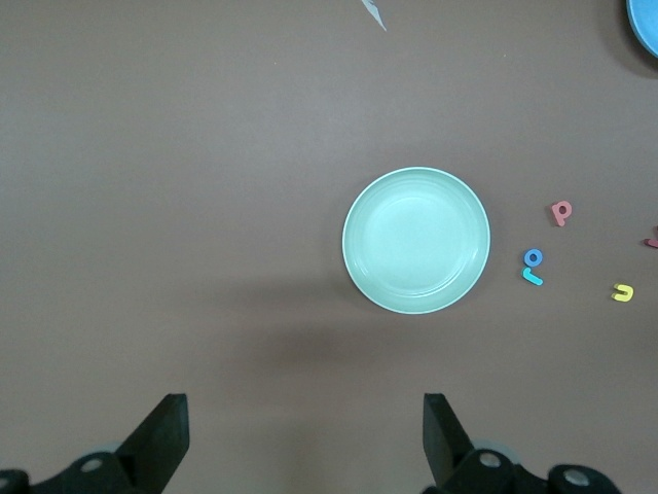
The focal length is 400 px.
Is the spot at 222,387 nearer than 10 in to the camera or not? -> nope
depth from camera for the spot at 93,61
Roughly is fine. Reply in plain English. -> 20 in, roughly.
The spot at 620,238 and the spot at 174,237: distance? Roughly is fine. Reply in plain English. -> About 25 in, straight-line.
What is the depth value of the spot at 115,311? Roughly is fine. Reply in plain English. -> Approximately 22 in.
